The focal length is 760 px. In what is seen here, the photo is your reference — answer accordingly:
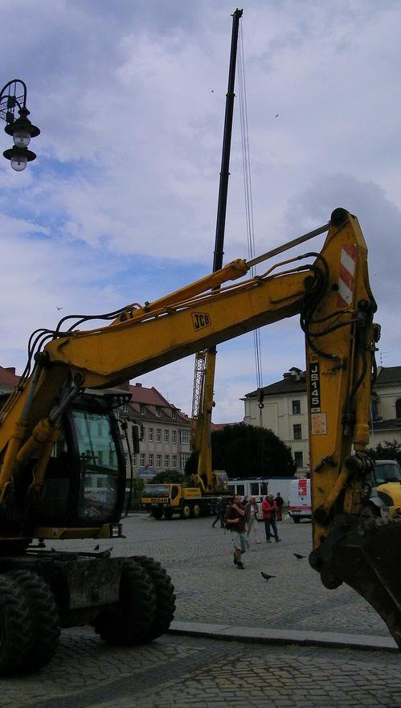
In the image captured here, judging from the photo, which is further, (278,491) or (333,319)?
(278,491)

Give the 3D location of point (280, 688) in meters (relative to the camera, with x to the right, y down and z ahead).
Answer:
(0.75, 3.10, 7.22)

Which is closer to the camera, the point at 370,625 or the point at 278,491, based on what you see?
the point at 370,625

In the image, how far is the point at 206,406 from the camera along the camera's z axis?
3438 centimetres

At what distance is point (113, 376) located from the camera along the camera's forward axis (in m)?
8.83

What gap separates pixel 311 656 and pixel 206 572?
8016 mm

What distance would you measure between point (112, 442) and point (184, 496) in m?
33.1

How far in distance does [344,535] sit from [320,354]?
1709mm

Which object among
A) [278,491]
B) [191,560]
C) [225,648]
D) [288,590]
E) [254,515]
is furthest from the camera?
[278,491]

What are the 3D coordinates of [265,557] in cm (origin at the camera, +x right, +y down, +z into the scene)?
(165, 514, 1958)

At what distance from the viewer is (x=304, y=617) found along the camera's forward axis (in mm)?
10786

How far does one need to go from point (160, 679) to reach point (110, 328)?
376 centimetres

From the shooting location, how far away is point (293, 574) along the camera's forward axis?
1584cm

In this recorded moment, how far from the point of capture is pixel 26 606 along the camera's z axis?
309 inches

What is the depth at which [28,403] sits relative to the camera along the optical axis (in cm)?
922

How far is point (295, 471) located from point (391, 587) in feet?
248

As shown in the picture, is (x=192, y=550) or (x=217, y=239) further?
(x=217, y=239)

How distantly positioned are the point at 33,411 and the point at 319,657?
14.2 ft

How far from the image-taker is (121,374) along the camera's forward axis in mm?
8826

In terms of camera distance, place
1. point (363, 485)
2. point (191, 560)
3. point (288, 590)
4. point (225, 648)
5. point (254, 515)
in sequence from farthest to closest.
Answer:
1. point (254, 515)
2. point (191, 560)
3. point (288, 590)
4. point (225, 648)
5. point (363, 485)

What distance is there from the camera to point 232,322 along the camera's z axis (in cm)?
790

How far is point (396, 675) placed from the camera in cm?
754

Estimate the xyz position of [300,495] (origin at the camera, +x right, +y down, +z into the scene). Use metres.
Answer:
(4.67, 6.62, 36.11)
